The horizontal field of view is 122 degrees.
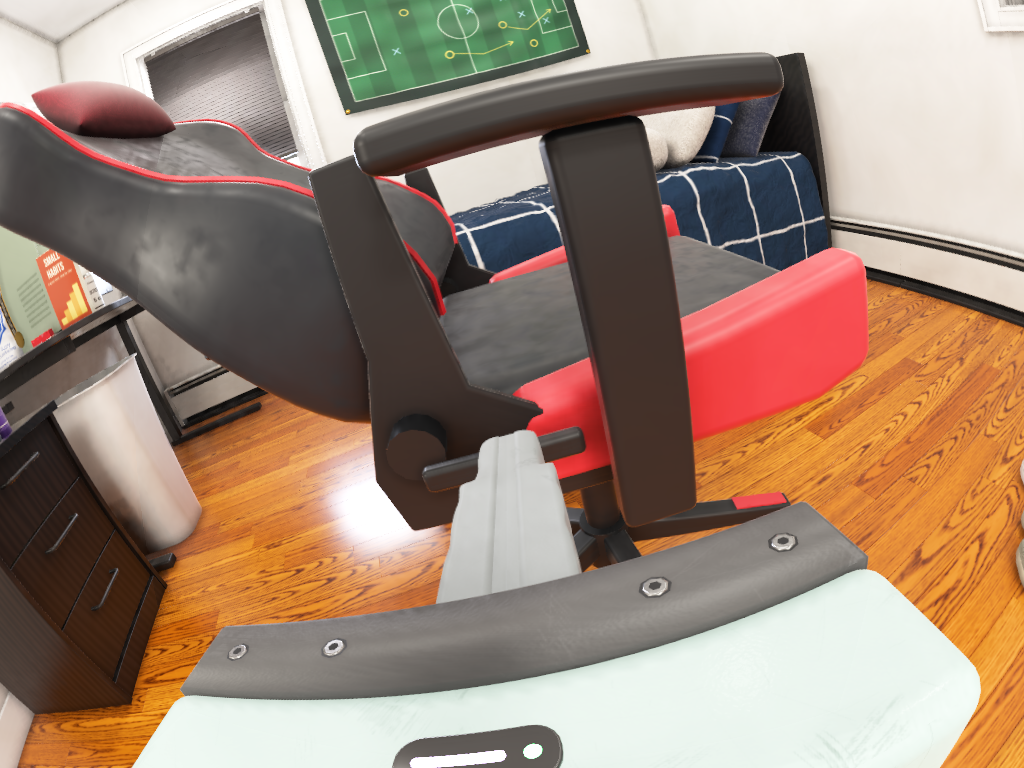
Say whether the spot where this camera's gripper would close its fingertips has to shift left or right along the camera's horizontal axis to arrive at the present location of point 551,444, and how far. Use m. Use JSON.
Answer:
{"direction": "right", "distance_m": 0.026}

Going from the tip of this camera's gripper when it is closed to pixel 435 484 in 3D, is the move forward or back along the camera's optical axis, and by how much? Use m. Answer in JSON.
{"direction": "forward", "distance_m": 0.155}

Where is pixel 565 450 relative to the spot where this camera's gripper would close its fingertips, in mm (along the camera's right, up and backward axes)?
(36, -17, -152)

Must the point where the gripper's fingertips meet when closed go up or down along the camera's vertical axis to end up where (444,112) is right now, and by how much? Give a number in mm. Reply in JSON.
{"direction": "up", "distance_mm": 158}

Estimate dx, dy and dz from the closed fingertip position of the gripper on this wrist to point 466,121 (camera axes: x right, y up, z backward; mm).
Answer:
(-23, 154, -20)

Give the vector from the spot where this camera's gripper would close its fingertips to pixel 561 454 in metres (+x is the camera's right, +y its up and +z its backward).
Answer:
(0.034, -0.020, -0.153)

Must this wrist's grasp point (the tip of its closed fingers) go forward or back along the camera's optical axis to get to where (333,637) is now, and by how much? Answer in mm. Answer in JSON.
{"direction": "back", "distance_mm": 115}

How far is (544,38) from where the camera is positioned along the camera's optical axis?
2152 millimetres

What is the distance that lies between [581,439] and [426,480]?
114 millimetres

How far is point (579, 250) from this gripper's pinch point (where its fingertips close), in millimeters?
134

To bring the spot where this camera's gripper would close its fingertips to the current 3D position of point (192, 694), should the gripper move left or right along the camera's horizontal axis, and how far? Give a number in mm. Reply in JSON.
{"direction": "left", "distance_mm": 55}

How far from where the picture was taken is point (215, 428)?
2116 millimetres

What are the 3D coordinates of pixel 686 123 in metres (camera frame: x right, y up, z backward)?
(0.677, 1.011, -1.598)

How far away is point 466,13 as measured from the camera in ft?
6.514

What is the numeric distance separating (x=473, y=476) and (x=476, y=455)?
0.015m

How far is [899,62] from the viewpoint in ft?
3.534

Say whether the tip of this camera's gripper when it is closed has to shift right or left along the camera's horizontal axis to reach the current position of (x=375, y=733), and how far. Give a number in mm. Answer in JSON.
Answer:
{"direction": "left", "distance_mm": 18}

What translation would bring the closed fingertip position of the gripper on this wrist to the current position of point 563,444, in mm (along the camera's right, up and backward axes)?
(35, -12, -150)

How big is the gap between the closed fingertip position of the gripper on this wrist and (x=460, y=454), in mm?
193
